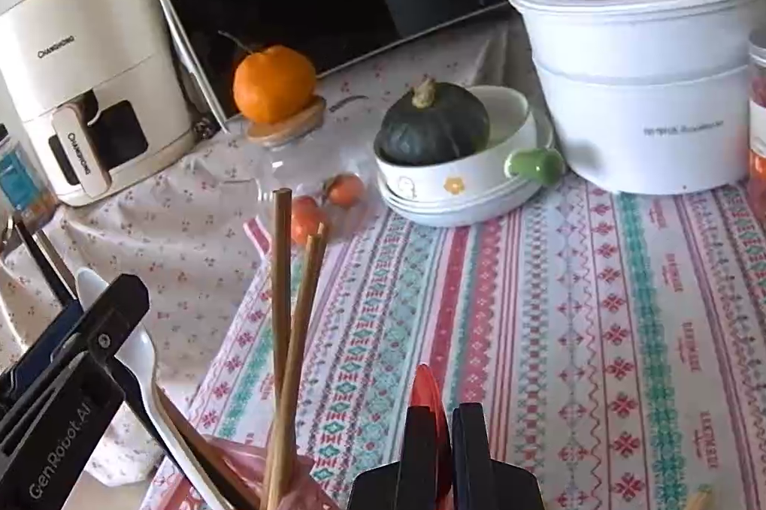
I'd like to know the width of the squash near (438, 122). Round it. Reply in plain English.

Around 10 cm across.

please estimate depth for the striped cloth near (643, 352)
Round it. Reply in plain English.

Maybe 35 cm.

